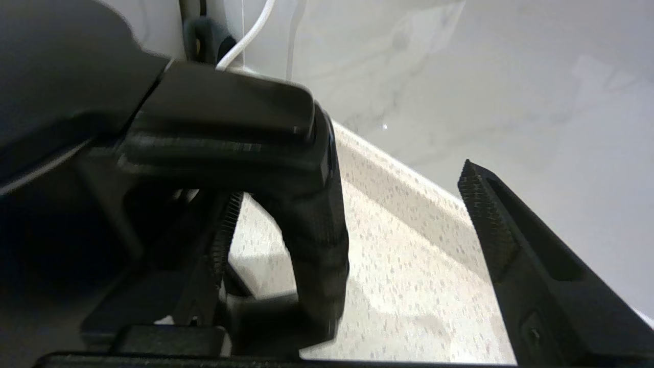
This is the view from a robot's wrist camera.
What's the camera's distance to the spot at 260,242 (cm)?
26.0

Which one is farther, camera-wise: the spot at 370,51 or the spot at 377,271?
spot at 370,51

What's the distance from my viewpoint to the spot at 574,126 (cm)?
18.7

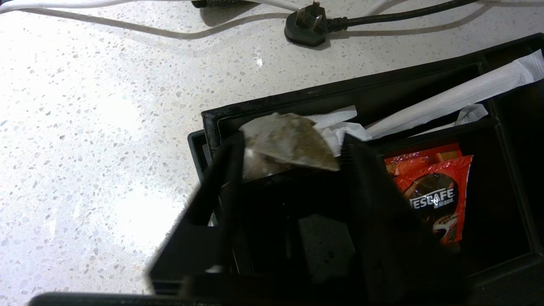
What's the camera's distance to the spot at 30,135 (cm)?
19.7

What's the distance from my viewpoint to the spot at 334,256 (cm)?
18.5

